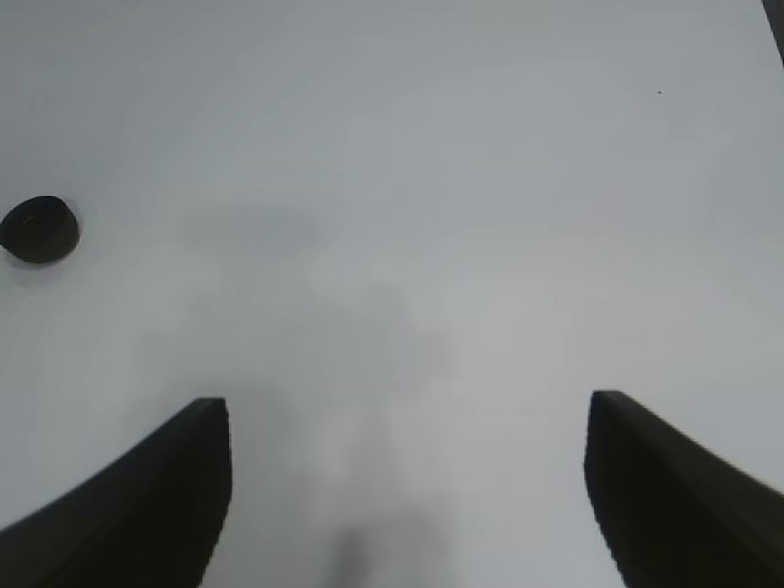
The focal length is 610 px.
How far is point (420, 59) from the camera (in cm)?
50.6
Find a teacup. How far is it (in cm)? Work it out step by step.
Location: (39, 229)
Opposite edges: (40, 196), (40, 263)
Apparent size = 263 - 196 = 67 px
Actual size ≈ 4.4 cm
Distance = focal length * actual size / apparent size = 610 * 4.4 / 67 = 40.1 cm
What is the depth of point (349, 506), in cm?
32.5
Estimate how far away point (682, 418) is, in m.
0.34
